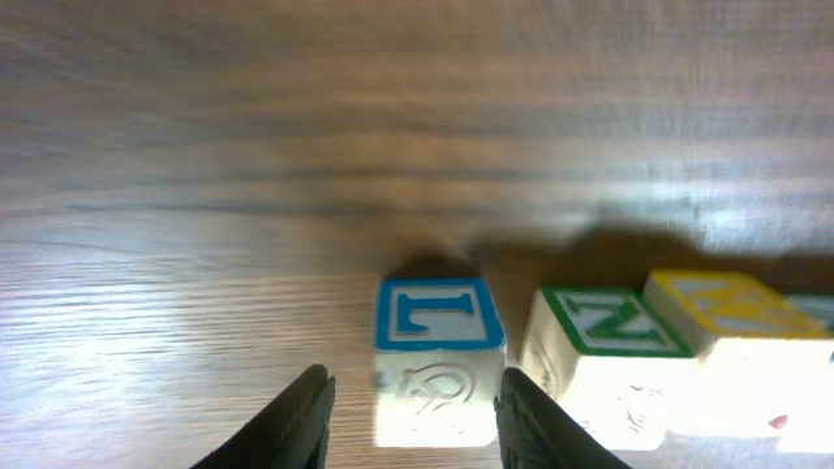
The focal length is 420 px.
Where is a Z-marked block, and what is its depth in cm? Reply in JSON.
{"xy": [441, 347], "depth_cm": 9.2}
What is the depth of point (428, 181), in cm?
10.7
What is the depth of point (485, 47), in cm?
9.4
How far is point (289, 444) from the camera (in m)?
0.07
